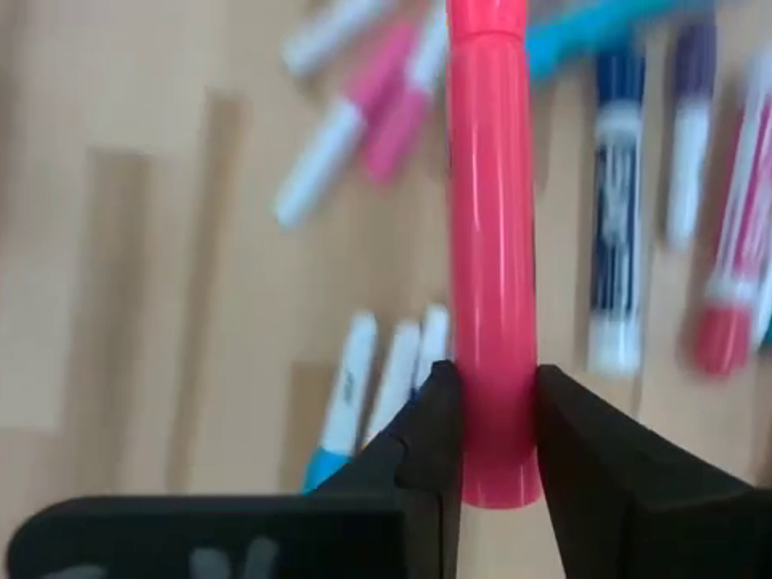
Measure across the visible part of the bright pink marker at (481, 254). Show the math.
True size ≈ 1.6 cm
Endpoints: (450, 255), (532, 253)
Apparent size = √((532 − 450)² + (255 − 253)²) = 82 px
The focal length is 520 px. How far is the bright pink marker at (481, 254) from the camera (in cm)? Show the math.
Depth = focal length × true size / apparent size = 520 × 1.6 / 82 = 10.1 cm
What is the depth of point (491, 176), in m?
0.102
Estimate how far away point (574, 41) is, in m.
0.188
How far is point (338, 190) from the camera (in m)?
0.200
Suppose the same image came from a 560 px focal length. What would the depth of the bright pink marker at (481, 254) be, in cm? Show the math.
Depth = focal length × true size / apparent size = 560 × 1.6 / 82 = 10.9 cm
